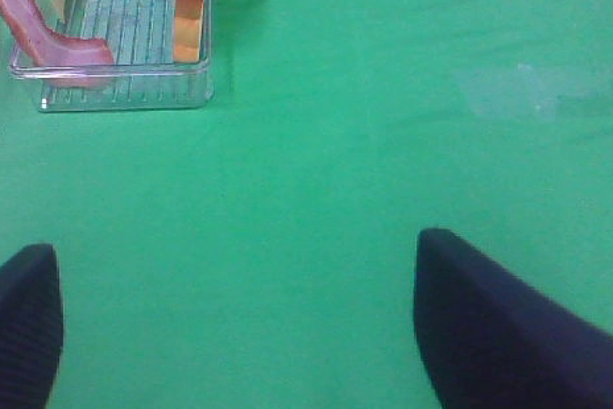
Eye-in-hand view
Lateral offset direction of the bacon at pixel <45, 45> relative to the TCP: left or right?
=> left
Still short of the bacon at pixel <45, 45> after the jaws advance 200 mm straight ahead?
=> yep
